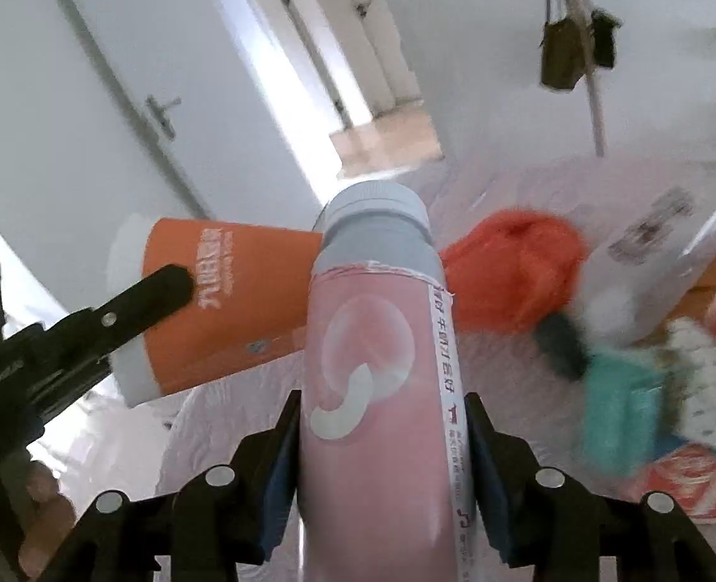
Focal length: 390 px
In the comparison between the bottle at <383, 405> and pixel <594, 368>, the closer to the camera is the bottle at <383, 405>.
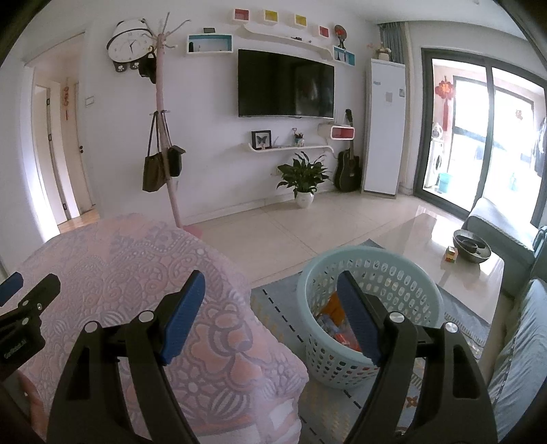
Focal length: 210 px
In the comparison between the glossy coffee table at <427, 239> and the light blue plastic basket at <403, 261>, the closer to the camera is the light blue plastic basket.
